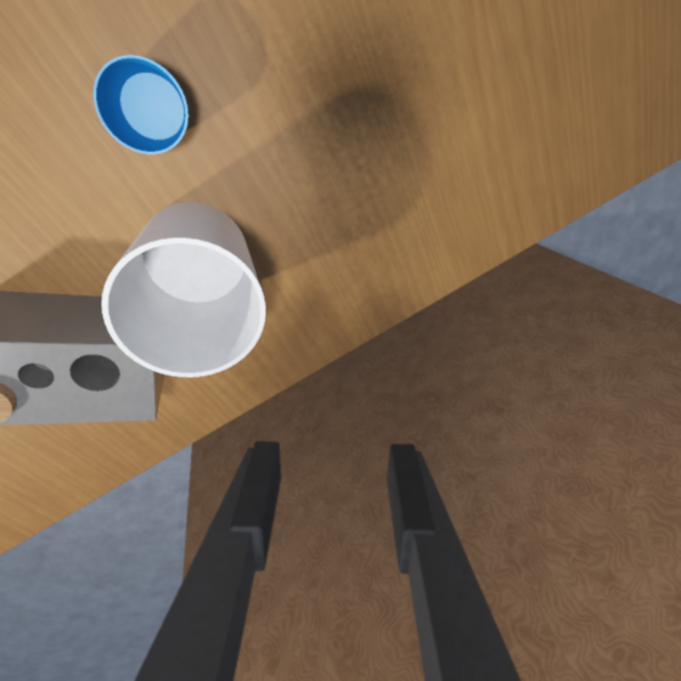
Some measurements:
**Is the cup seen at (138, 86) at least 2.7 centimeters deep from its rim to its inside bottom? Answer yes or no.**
Yes.

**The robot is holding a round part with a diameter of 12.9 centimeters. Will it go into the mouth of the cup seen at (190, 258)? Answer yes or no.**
No.

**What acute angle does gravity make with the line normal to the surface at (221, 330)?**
Roughly 88 degrees.

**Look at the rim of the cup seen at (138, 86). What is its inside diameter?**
Roughly 4.7 centimeters.

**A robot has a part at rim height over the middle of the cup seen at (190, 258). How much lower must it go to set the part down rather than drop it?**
Roughly 10.4 centimeters.

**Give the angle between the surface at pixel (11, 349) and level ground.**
Roughly 1 degree.

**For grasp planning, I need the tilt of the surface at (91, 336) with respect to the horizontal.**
Roughly 90 degrees.

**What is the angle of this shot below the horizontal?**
Roughly 57 degrees.

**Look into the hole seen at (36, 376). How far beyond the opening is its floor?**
Roughly 2.3 centimeters.

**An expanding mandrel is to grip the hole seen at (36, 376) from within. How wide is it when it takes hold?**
Roughly 2.0 centimeters.

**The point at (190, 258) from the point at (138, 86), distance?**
Roughly 11.6 centimeters.

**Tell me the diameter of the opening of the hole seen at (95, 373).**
Roughly 3.0 centimeters.

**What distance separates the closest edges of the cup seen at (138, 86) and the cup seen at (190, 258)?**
Roughly 3.7 centimeters.

